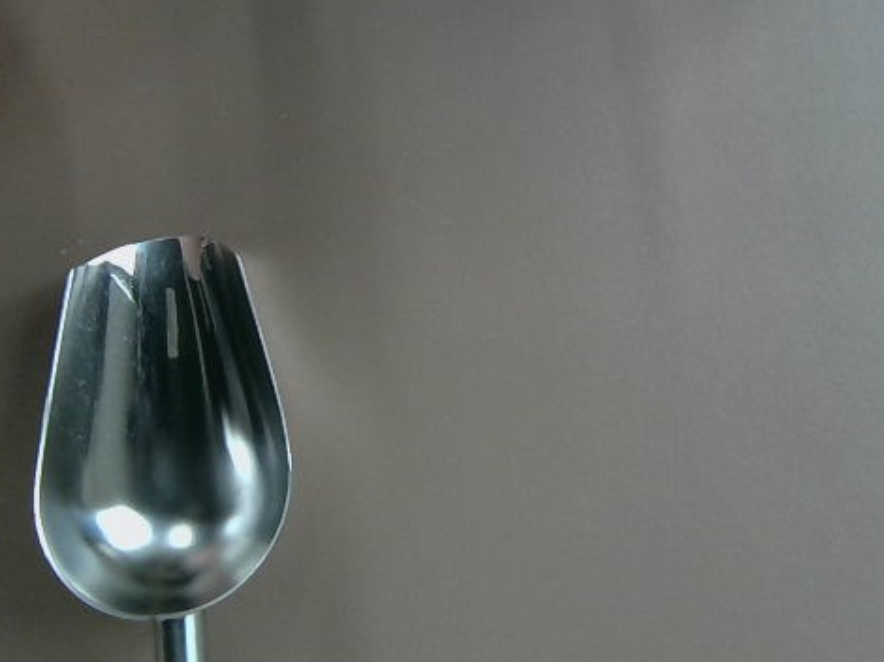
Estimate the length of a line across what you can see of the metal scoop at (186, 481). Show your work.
Actual size ≈ 9.8 cm
Opposite edges: (35, 460), (289, 496)
Apparent size = √((289 - 35)² + (496 - 460)²) = 257 px
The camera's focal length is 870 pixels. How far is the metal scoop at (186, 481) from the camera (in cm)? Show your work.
Depth = focal length × actual size / apparent size = 870 × 9.8 / 257 = 33.2 cm
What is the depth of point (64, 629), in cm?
36.3
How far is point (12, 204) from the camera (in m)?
0.370
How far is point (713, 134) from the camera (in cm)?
37.3
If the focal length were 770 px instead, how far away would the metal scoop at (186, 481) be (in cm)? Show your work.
Depth = focal length × actual size / apparent size = 770 × 9.8 / 257 = 29.4 cm
